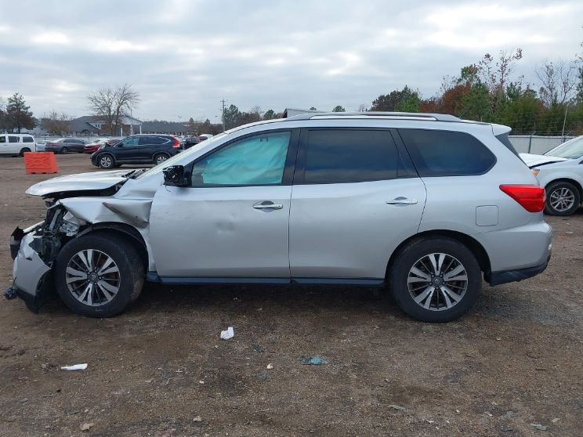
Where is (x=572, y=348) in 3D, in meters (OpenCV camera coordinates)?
(2.27, 1.06, 4.02)

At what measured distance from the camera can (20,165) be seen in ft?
85.3

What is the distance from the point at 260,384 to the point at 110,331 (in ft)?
5.24

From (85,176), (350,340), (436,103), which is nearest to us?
(350,340)

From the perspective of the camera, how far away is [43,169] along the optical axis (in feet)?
66.3

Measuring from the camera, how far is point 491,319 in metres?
4.62

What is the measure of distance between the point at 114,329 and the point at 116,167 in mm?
20917

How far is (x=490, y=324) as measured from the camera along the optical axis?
449cm

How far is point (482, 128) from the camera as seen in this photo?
4.54 meters

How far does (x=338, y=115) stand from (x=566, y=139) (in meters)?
18.6

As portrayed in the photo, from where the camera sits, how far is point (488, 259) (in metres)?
4.37

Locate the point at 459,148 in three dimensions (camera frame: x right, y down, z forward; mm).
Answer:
(1516, -633, 4471)

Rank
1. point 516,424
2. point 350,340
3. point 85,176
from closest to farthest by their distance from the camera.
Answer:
point 516,424 < point 350,340 < point 85,176

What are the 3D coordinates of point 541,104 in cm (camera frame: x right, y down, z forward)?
(1405, -640, 2778)

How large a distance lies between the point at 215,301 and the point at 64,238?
1550mm

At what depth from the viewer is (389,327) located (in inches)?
173

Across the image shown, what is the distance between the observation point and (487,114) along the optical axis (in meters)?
28.7

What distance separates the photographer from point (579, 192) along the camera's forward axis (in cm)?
960

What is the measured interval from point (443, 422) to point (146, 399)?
1905 millimetres

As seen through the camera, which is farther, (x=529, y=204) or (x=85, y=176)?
(x=85, y=176)

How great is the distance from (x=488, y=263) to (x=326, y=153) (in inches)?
68.5

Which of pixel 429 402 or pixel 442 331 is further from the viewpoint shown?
pixel 442 331

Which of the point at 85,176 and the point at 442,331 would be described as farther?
the point at 85,176
